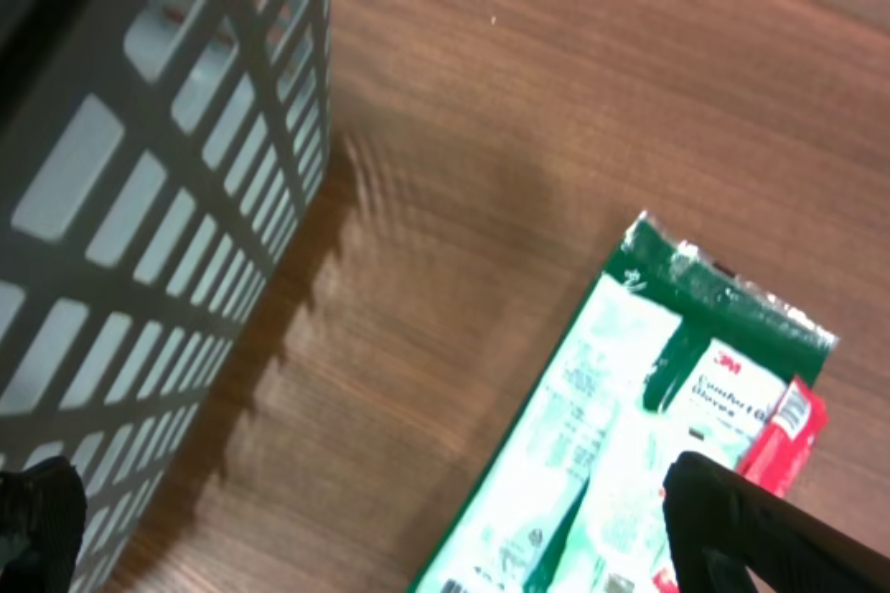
Quick check: fingertips to the green glove pack, along the approach axis, how far? Measure in centimeters. No need to be exact. Spell it out.

Twenty centimetres.

does the gripper need to shift right to line up with the grey slotted basket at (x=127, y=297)

No.

what's the side-to-side gap from the fingers to the green glove pack
Measure in centimeters. No need to be exact. Spell it out.

Eighteen centimetres right.

How far back from the lens is the grey slotted basket? Measure in centimeters. No need to be exact. Spell it out.

Sixteen centimetres.

